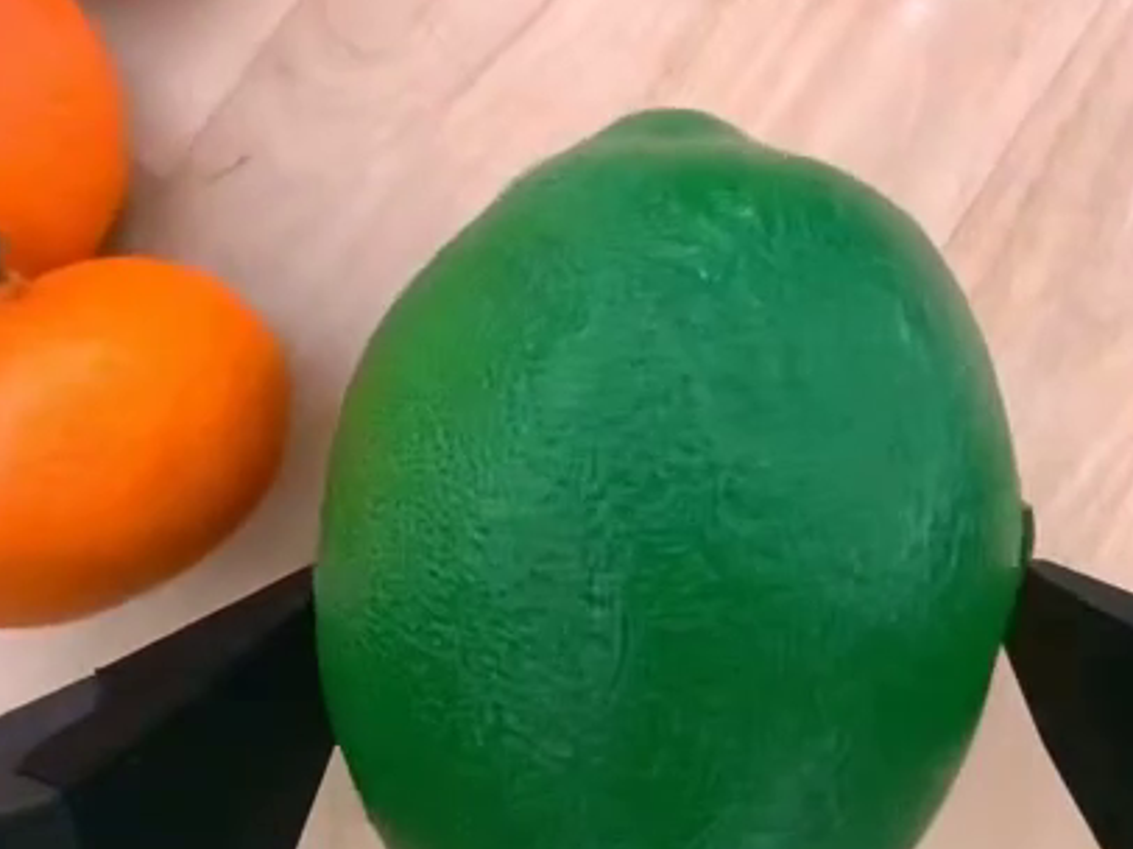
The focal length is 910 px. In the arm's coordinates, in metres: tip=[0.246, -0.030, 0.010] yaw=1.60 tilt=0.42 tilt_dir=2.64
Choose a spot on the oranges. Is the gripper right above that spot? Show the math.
Oranges: pixel (32, 417)
Where the gripper would land: (676, 610)
Gap right in the picture: about -0.064 m
Gap up in the picture: about 0.022 m
Picture right, in the arm's axes = (cos(yaw), sin(yaw)) = (cos(1.60), sin(1.60)) = (-0.029, 1.000)
Picture up, in the arm's axes = (-sin(yaw), cos(yaw)) = (-1.000, -0.029)
Move = gap right * picture right + gap up * picture up = -0.064 * (-0.029, 1.000) + 0.022 * (-1.000, -0.029) = (-0.020, -0.065) m
Goal = tip + move = (0.246, -0.030) + (-0.020, -0.065) = (0.226, -0.095) m
Distance to move = sqrt((-0.020)^2 + (-0.065)^2) = 0.068 m
Lined up (within 0.02 m)? 0.068 >= 0.02, so no
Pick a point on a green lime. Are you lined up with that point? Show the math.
Green lime: pixel (671, 445)
Where the gripper would land: (676, 610)
Gap right in the picture: about -0.012 m
Gap up in the picture: about 0.019 m
Picture right, in the arm's axes = (cos(yaw), sin(yaw)) = (cos(1.60), sin(1.60)) = (-0.029, 1.000)
Picture up, in the arm's axes = (-sin(yaw), cos(yaw)) = (-1.000, -0.029)
Move = gap right * picture right + gap up * picture up = -0.012 * (-0.029, 1.000) + 0.019 * (-1.000, -0.029) = (-0.019, -0.013) m
Goal = tip + move = (0.246, -0.030) + (-0.019, -0.013) = (0.227, -0.043) m
Distance to move = sqrt((-0.019)^2 + (-0.013)^2) = 0.023 m
Lined up (within 0.02 m)? 0.023 >= 0.02, so no
